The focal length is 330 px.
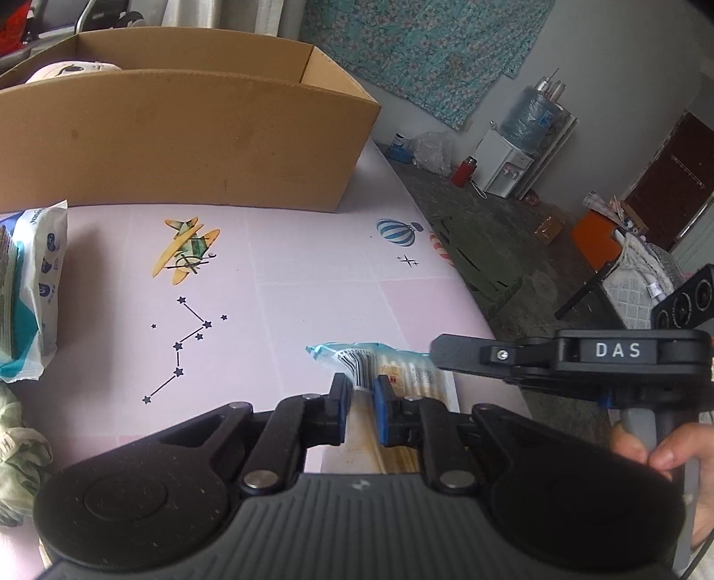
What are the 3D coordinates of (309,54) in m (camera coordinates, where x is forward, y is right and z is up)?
(0.400, -0.075, 0.389)

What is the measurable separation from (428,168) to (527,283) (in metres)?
0.877

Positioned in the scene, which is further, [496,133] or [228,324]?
[496,133]

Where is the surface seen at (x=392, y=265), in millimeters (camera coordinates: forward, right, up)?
(294, 31, 37)

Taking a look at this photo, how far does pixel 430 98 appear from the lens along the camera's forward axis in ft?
5.177

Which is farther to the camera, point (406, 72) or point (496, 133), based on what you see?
point (496, 133)

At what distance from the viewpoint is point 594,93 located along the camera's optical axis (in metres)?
1.590

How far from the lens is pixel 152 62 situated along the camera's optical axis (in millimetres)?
310

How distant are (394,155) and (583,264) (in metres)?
1.580

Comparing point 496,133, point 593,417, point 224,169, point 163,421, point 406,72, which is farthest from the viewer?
point 496,133

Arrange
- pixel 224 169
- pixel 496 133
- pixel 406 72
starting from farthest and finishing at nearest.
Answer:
pixel 496 133
pixel 406 72
pixel 224 169

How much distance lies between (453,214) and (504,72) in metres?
1.026

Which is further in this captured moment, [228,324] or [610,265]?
[610,265]

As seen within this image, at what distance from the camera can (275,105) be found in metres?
0.209

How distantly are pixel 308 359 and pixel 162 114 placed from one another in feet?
0.672

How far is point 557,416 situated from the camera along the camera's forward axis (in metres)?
1.004

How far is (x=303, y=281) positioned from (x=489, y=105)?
206.4 centimetres

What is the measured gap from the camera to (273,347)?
0.664ft

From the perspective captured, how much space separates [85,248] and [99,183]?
0.058 m

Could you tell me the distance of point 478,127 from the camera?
1797 mm

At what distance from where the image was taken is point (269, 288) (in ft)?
0.752

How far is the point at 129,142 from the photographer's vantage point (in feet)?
0.601

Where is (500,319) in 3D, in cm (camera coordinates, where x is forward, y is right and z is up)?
(119.6, 55.0, -4.6)
